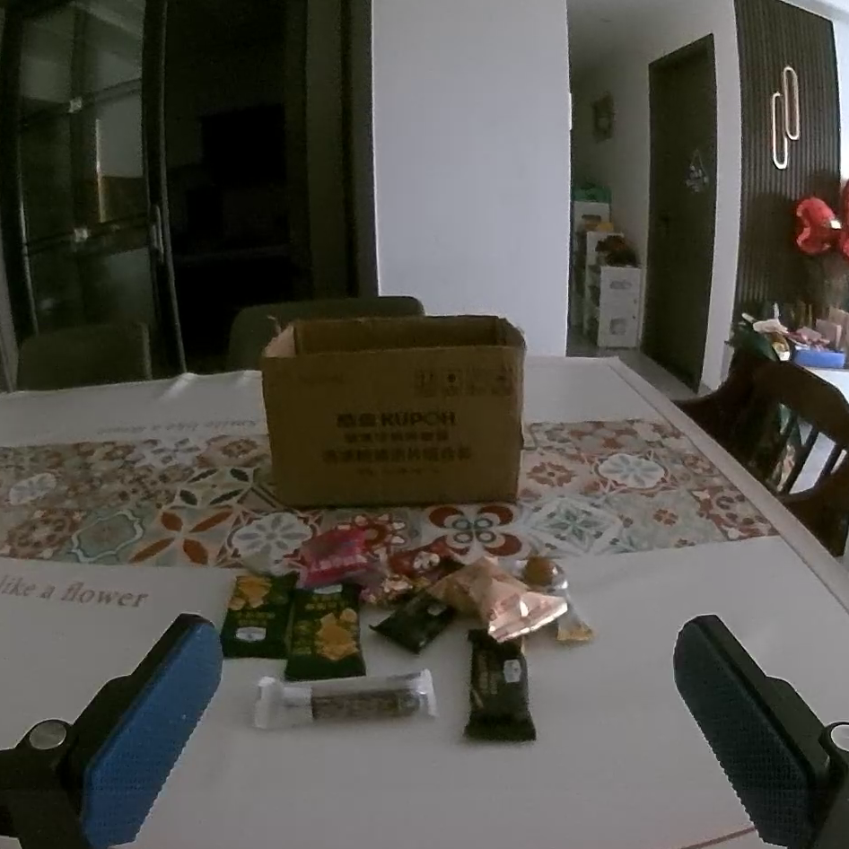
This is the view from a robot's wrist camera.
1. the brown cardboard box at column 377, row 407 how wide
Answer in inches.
8.8 in
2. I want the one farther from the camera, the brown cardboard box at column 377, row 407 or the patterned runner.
the patterned runner
